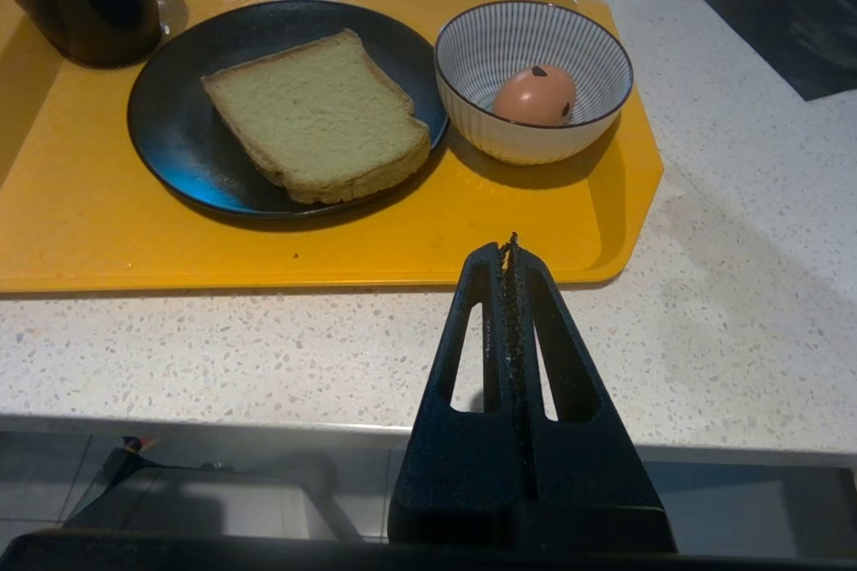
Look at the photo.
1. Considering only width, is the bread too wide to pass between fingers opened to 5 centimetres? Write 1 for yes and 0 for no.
1
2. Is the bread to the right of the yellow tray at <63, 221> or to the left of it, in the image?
right
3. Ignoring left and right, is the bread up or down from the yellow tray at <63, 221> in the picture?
up
